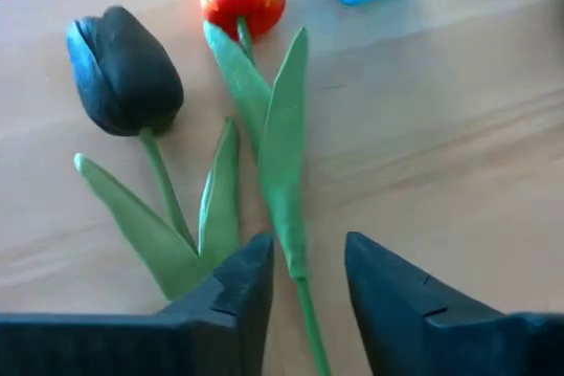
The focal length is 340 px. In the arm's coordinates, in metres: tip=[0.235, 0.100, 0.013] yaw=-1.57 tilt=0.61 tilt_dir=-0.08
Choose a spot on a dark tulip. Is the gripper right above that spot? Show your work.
Dark tulip: pixel (125, 71)
Where the gripper would land: (308, 253)
Gap right in the picture ≈ -0.063 m
Gap up in the picture ≈ 0.059 m
Picture right, in the arm's axes = (cos(yaw), sin(yaw)) = (cos(-1.57), sin(-1.57)) = (0.001, -1.000)
Picture up, in the arm's axes = (-sin(yaw), cos(yaw)) = (1.000, 0.001)
Move = gap right * picture right + gap up * picture up = -0.063 * (0.001, -1.000) + 0.059 * (1.000, 0.001) = (0.059, 0.063) m
New position = tip + move = (0.235, 0.100) + (0.059, 0.063) = (0.294, 0.163) m
Length of the move = sqrt(0.059^2 + 0.063^2) = 0.086 m
Lined up (within 0.02 m)? 0.086 >= 0.02, so no
